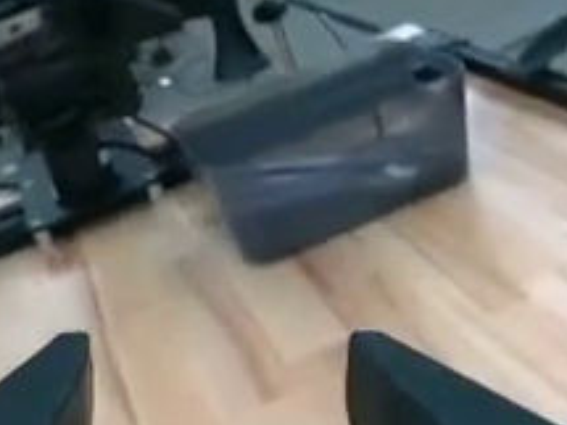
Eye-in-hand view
Along the camera's viewing axis, pixel <444, 347> is 19.0 inches out.
The distance between the lens and pixel <54, 291> is 25.6 inches.
Pixel <93, 125> has a depth from the camera of 29.0 inches.
As far as I can tell, pixel <352, 320> is 20.6 inches from the camera.
